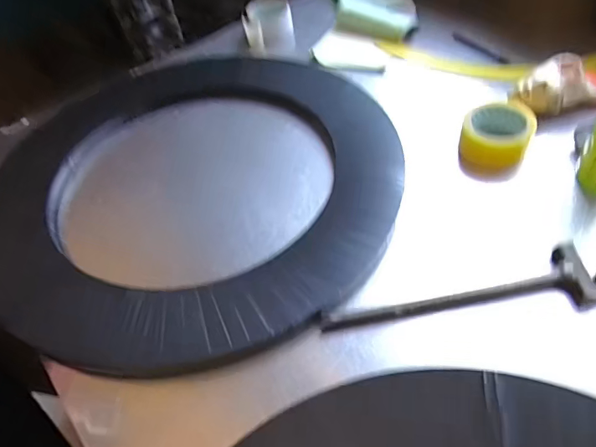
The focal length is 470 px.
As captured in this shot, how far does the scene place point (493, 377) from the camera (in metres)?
0.40

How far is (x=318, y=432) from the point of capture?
40.5cm

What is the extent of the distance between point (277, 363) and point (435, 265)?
308 mm

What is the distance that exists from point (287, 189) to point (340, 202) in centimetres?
8.8

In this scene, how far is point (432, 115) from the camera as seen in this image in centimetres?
75.9

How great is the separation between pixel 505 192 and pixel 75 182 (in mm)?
638

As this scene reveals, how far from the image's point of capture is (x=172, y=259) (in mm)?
589

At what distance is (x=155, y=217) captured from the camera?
649 mm

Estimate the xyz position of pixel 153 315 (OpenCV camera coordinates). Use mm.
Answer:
(-157, 101, 525)

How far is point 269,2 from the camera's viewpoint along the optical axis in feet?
3.03

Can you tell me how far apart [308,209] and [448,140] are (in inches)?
10.83

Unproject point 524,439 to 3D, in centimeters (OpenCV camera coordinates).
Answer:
(18.3, 17.5, 36.9)

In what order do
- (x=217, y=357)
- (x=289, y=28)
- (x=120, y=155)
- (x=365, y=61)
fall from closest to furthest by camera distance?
(x=217, y=357) → (x=120, y=155) → (x=365, y=61) → (x=289, y=28)

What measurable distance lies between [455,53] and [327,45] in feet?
0.79

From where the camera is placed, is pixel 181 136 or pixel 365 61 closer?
pixel 181 136

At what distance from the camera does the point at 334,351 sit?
498 mm

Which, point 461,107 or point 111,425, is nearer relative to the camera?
point 111,425

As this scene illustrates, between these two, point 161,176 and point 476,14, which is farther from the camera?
point 476,14

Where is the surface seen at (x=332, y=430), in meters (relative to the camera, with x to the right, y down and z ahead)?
(0.030, 0.179, 0.406)

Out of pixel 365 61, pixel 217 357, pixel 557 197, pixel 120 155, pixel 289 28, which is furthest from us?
pixel 289 28

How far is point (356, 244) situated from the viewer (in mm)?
558

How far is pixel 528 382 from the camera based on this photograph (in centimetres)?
38.1

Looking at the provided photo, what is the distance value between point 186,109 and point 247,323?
0.45 meters
